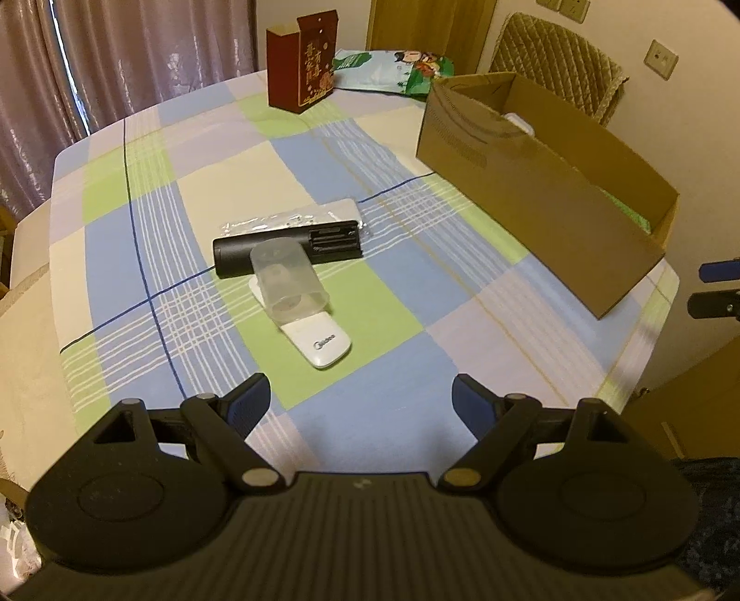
### How much distance lies between the dark red carton at (303, 65) and the quilted chair at (562, 60), point to point? (Unit: cm) Round it. Just the number.
77

### When you look at this picture and think about how far things are from the camera, which would you say is nearer, the silver-wrapped packet at (296, 216) or the dark red carton at (303, 65)?
silver-wrapped packet

### How much more distant than the white remote at (319, 345) is the quilted chair at (562, 60)? (Unit: cm) Round it. Just the number.
40

### Is it the case that the open cardboard box at (546, 204) is closer to the camera than the colourful snack bag at (393, 70)? (Y/N)
Y.

